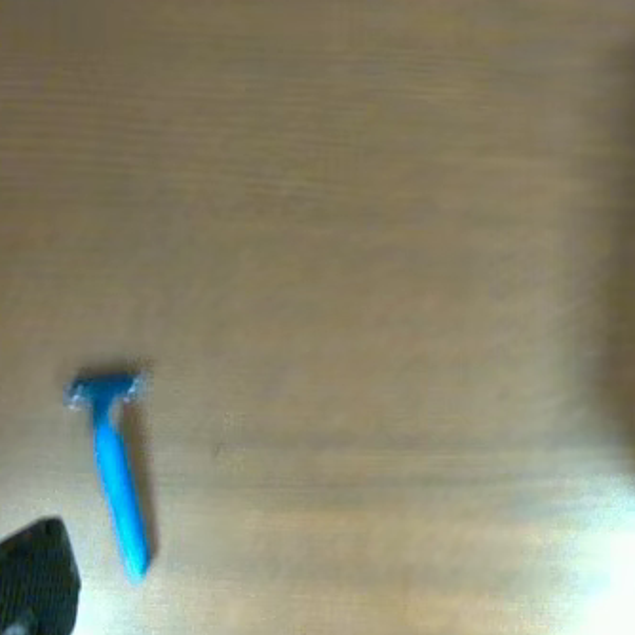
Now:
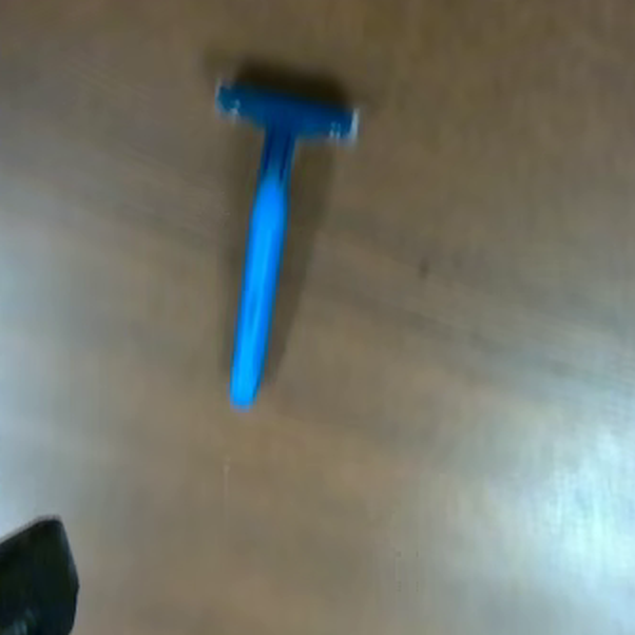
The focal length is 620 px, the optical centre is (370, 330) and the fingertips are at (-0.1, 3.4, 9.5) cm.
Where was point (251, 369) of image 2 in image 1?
[132, 551]
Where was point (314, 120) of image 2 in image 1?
[120, 389]
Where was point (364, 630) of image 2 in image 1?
out of view
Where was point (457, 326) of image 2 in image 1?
[252, 476]
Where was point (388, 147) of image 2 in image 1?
[168, 387]
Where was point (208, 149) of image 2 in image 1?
[72, 427]
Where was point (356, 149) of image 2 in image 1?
[152, 395]
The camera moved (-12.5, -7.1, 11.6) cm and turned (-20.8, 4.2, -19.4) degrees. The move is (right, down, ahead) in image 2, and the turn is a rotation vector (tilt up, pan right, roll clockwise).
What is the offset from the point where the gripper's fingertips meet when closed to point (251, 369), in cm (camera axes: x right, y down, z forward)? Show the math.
Match in image 1: (132, 551)
Lens distortion: small
Corrected for the turn = (132, 551) rotated by (20.8, -4.2, 19.4) degrees = (66, 227)
Shift in x = 66 - 251 = -185 px
Pixels from centre = 66 - 370 = -304 px
Depth = (focal length * move right - pixels from centre * move ahead) / shift = (620 * (-12.5) - (-304) * 11.6) / (-185) = (-7750 - (-3526.4)) / (-185) = -4223.6 / (-185) = 22.8 cm
Right of the camera = (x - centre x) * depth / focal length = (251 - 370) * 22.8 / 620 = -4.4 cm
Down from the camera = (y - centre y) * depth / focal length = (369 - 330) * 22.8 / 620 = 1.4 cm
Offset = (right, down, depth) - fingertips = (-4.4, 1.4, 22.8) - (-0.1, 3.4, 9.5) = (-4.3, -2.0, 13.3) cm
Is that point where the fingertips would close? no
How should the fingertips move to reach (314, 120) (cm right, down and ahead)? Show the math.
Match in image 1: (120, 389)
Lens distortion: small
Corrected for the turn = (120, 389) rotated by (20.8, -4.2, 19.4) degrees = (83, 57)
Shift in x = 83 - 314 = -231 px
Pixels from centre = 83 - 370 = -287 px
Depth = (focal length * move right - pixels from centre * move ahead) / shift = (620 * (-12.5) - (-287) * 11.6) / (-231) = (-7750 - (-3329.2)) / (-231) = -4420.8 / (-231) = 19.1 cm
Right of the camera = (x - centre x) * depth / focal length = (314 - 370) * 19.1 / 620 = -1.7 cm
Down from the camera = (y - centre y) * depth / focal length = (120 - 330) * 19.1 / 620 = -6.5 cm
Offset = (right, down, depth) - fingertips = (-1.7, -6.5, 19.1) - (-0.1, 3.4, 9.5) = (-1.6, -9.9, 9.6) cm
Is that point where the fingertips would close? no
